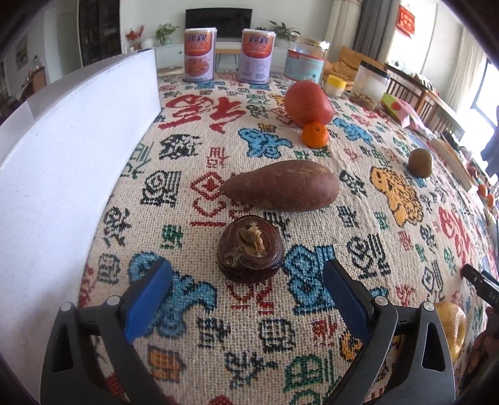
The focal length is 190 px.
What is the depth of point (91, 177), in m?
0.111
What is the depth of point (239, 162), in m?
0.182
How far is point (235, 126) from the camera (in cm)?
22.2
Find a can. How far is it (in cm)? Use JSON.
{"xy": [257, 44], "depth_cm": 26.2}
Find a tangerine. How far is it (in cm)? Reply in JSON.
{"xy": [314, 134], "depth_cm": 19.9}
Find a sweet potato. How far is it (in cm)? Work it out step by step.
Location: (297, 186)
Edges: (279, 161), (279, 210)
Size in the image = 210 - 161 = 49 px
Real size: about 3.5 cm
Distance from the camera = focal length * real size / size in the image = 190 * 3.5 / 49 = 13.6 cm
